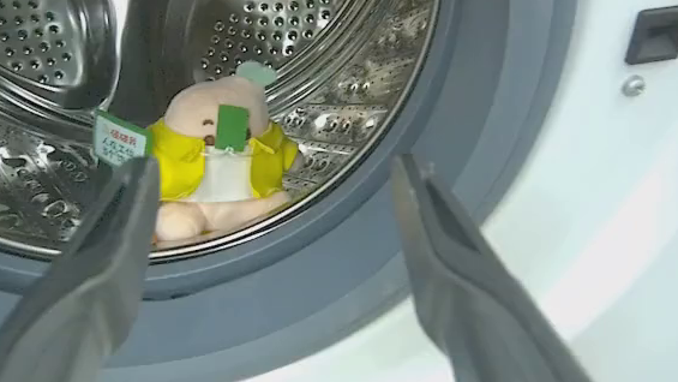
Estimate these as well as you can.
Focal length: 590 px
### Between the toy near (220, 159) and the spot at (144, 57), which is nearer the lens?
toy near (220, 159)

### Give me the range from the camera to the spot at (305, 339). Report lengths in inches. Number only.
11.5

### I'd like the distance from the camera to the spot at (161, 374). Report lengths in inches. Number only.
11.4

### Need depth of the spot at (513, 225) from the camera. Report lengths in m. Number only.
0.280

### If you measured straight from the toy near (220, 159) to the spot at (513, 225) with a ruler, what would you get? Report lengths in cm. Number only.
19.9

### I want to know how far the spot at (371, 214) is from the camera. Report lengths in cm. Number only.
30.1

